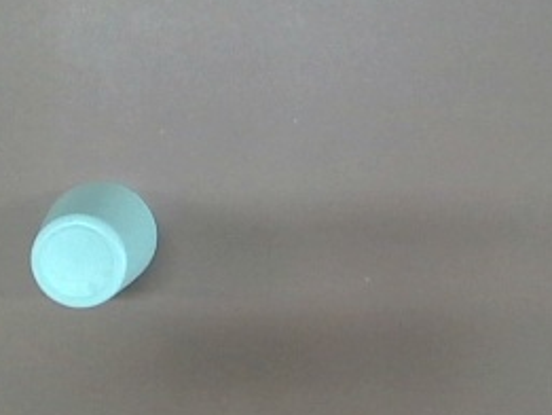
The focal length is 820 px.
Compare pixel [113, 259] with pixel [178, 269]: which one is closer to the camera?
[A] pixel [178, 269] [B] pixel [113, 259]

B

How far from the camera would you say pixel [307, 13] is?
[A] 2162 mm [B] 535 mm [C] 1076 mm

B

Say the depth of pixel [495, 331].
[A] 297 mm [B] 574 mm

B

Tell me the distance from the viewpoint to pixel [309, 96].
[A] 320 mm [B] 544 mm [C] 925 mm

B

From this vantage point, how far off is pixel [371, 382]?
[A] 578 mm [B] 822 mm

A

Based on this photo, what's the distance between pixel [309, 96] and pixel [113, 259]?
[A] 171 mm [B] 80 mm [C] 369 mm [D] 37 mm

A

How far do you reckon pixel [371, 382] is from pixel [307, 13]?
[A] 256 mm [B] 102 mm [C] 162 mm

A

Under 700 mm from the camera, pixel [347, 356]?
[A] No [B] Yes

B

